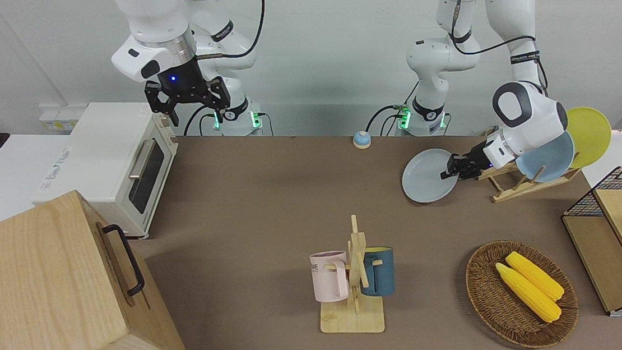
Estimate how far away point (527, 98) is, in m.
0.83
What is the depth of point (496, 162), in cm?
87.8
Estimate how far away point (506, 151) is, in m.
0.89
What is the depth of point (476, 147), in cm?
96.6
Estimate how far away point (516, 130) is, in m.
0.86
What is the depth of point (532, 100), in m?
0.83
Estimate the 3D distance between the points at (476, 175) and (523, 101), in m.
0.27
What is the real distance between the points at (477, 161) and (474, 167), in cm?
5.0
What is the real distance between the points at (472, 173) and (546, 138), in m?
0.24
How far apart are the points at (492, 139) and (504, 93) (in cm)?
11.6
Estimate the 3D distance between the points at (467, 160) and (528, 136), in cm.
16.8
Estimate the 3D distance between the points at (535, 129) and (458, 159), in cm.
21.0
